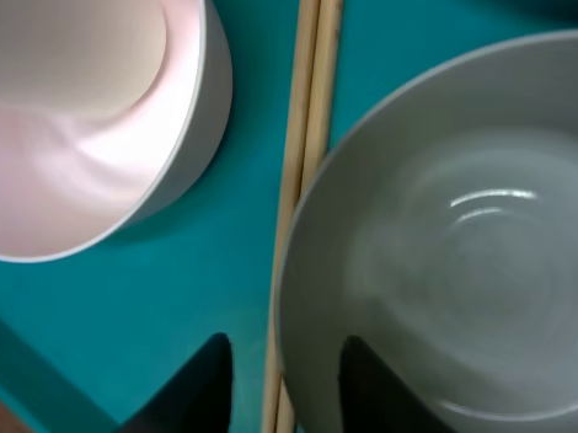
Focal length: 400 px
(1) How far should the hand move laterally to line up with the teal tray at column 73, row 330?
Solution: left by 3.5 in
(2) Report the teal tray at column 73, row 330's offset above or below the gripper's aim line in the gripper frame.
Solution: down by 1.8 in
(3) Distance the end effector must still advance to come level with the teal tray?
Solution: 2.3 in
